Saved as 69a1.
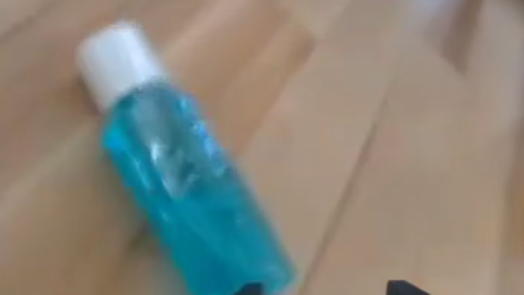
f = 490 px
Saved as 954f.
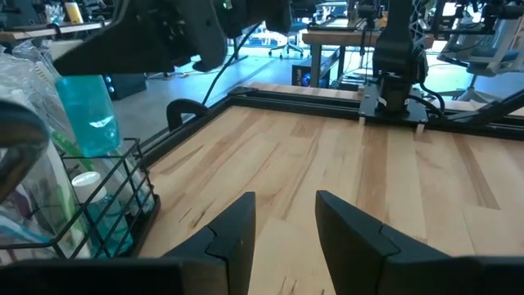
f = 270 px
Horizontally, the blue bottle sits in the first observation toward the left.
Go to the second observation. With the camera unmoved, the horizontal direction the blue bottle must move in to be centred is right.
